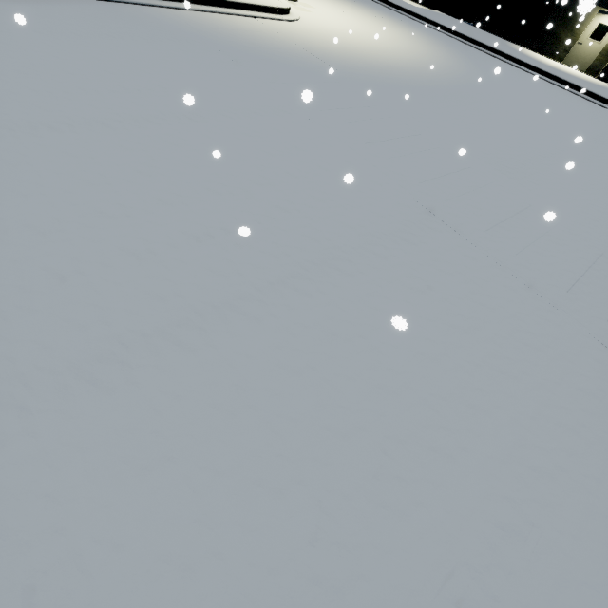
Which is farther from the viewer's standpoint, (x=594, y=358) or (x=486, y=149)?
(x=486, y=149)

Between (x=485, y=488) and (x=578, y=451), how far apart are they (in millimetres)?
1126

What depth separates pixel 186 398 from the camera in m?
2.33

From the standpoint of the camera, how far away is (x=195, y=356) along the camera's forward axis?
8.36 ft

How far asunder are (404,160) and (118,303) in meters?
5.50

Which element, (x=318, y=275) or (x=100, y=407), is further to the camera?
(x=318, y=275)

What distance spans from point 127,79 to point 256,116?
7.70 feet

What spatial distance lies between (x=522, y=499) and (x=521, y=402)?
0.90 metres

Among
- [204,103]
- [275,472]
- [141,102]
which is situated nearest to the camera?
[275,472]

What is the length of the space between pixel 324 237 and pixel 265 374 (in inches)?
80.0

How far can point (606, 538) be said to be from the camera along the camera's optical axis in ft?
7.75

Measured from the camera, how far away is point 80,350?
7.80ft

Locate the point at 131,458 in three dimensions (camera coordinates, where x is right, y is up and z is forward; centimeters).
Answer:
(-115, -103, 203)

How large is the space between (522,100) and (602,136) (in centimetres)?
290

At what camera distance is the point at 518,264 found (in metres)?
4.44

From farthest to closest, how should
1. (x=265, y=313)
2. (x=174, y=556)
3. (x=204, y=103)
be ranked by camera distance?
(x=204, y=103) > (x=265, y=313) > (x=174, y=556)

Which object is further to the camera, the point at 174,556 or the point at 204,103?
the point at 204,103

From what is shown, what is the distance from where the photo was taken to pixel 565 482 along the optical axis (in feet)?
8.45

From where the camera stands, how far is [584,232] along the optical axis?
556 cm

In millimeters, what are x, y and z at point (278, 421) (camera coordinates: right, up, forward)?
(-197, -916, 2373)

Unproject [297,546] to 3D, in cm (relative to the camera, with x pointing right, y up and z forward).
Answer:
(-4, -154, 192)

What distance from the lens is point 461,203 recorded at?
5234 millimetres

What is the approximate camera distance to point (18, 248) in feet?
9.30
